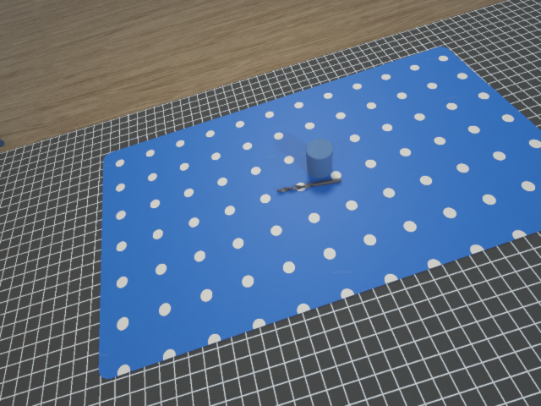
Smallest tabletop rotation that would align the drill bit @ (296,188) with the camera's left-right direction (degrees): 6
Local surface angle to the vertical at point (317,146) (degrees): 90
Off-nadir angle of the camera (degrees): 32
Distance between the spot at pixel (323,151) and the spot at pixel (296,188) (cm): 4
